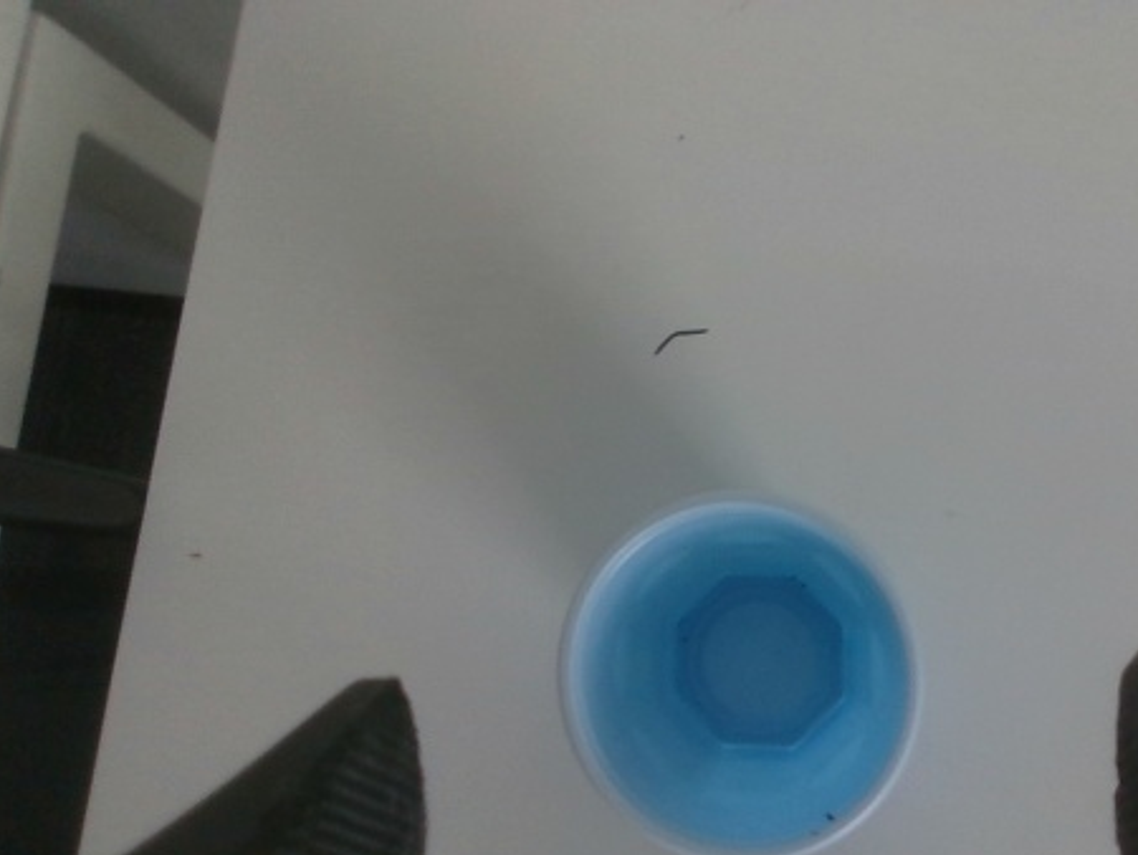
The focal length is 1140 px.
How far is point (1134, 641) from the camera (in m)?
0.304
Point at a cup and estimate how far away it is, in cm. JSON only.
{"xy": [737, 671], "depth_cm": 30.7}
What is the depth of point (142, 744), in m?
0.317
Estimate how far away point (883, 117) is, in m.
0.337
